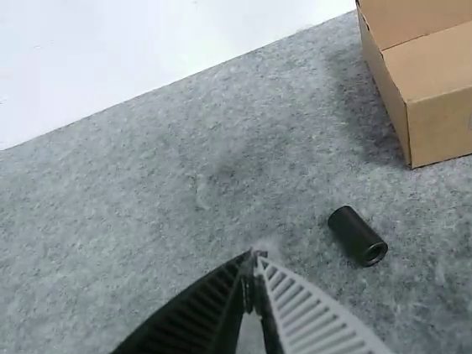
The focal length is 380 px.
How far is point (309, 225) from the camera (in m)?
0.237
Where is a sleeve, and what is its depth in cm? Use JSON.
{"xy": [359, 237], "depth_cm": 20.3}
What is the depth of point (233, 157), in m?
0.308
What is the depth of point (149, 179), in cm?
32.7
